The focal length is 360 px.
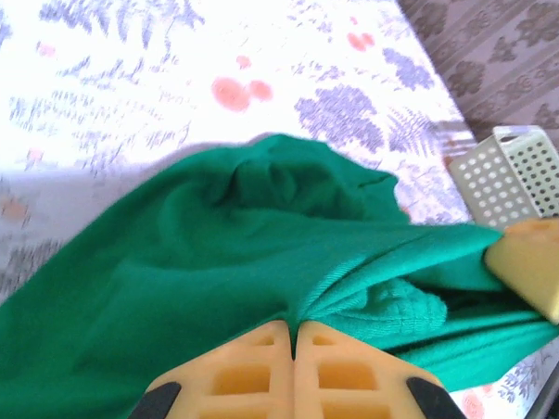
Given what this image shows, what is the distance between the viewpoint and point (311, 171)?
1.048ft

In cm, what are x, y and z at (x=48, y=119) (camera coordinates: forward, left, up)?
(25.4, 16.3, 6.4)

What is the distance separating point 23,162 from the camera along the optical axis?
0.770 feet

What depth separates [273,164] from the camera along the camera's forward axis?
1.021 feet

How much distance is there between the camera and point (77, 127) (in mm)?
263

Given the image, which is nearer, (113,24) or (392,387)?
(392,387)

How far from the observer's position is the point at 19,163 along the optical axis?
0.233 metres

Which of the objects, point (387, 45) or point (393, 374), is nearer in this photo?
point (393, 374)

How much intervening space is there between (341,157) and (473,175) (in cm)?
23.6

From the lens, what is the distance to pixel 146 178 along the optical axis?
276 mm

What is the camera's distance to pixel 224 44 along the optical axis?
0.383 metres

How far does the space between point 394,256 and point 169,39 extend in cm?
32.0

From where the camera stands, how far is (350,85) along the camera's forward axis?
1.586 feet

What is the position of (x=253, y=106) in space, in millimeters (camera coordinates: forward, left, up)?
(369, 26, 106)

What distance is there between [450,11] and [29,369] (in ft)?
2.666

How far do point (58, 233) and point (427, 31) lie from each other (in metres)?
0.756

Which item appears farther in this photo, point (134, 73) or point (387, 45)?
point (387, 45)

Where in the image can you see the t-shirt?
(199, 262)
